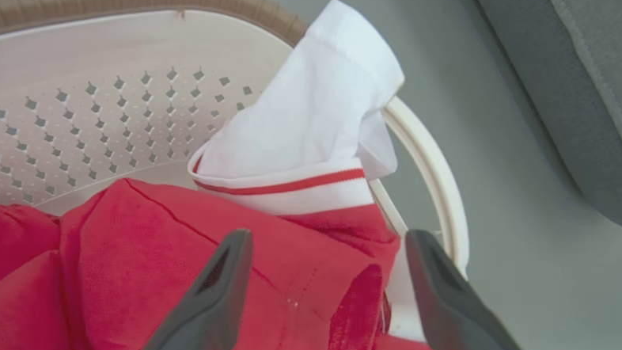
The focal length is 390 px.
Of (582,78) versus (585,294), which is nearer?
(582,78)

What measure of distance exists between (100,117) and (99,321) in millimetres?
102

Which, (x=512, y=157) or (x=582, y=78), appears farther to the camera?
(x=512, y=157)

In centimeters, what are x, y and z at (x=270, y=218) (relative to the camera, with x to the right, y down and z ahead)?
(-1.5, 1.7, 15.1)

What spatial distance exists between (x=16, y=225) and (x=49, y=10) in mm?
114

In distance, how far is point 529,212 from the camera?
0.454 meters

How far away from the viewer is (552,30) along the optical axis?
329mm

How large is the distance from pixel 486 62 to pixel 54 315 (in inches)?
18.92

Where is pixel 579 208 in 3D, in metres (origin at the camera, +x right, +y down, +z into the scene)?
(0.355, 0.044, 0.491)

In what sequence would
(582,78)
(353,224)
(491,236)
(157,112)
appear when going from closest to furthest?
(353,224)
(157,112)
(582,78)
(491,236)

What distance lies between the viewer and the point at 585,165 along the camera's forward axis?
0.353 meters

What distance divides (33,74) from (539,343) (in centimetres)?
49.3

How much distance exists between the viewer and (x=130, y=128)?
0.747 ft

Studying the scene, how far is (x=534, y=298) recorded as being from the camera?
1.384ft

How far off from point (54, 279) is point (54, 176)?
0.245 ft

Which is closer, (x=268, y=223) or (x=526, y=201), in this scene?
(x=268, y=223)

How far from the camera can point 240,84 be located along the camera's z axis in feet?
0.647

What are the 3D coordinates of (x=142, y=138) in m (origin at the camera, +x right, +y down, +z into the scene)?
(-0.101, -0.021, 0.242)

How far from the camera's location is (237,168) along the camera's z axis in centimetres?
15.9

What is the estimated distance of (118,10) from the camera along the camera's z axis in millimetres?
154

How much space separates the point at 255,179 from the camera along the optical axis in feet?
0.507

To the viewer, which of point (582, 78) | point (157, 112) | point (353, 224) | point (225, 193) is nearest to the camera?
point (353, 224)

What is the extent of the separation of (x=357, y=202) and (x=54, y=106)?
5.75 inches
